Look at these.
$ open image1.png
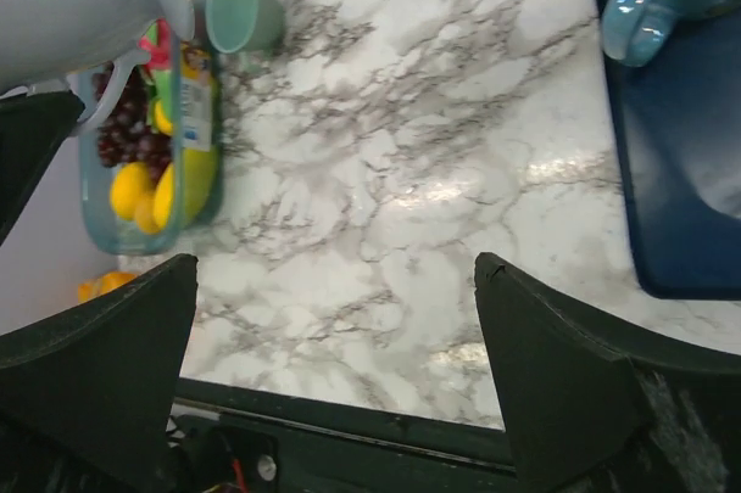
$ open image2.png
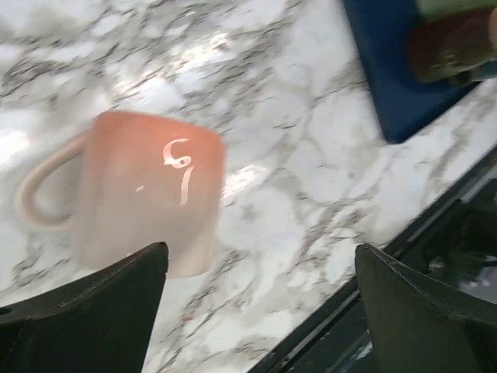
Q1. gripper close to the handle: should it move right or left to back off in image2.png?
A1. Right

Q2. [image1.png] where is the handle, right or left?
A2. Right

